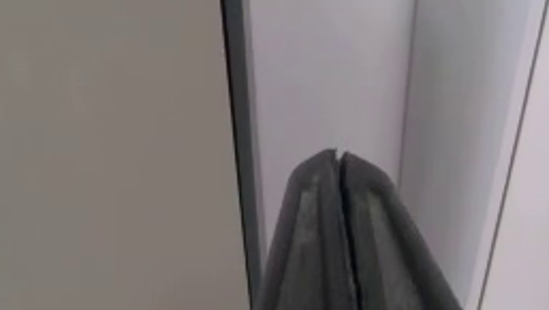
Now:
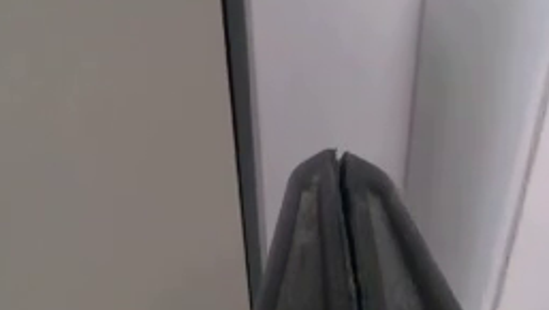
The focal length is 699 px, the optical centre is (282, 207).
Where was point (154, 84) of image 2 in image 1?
[154, 62]
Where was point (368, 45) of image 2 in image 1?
[363, 33]
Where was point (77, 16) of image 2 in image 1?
out of view
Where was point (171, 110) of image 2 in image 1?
[171, 87]
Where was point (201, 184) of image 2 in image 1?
[200, 161]
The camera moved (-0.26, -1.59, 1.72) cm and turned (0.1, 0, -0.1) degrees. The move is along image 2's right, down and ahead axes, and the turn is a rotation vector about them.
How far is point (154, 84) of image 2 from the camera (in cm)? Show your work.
In image 1: (154, 62)
Lens distortion: small
With the camera's turn undone = (154, 62) rotated by (-0.1, 0, 0.1) degrees = (154, 63)
Shift in y = 63 - 84 = -21 px
Pixels from centre = 63 - 207 = -144 px
Depth = (focal length · move down - pixels from centre · move ahead) / shift = (699 · (-1.59) - (-144) · 1.72) / (-21) = (-1111.41 - (-247.68)) / (-21) = -863.73 / (-21) = 41.1 cm
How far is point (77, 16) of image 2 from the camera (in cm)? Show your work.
In image 1: out of view, so can't triangulate
Estimated depth ≈ 37.6 cm
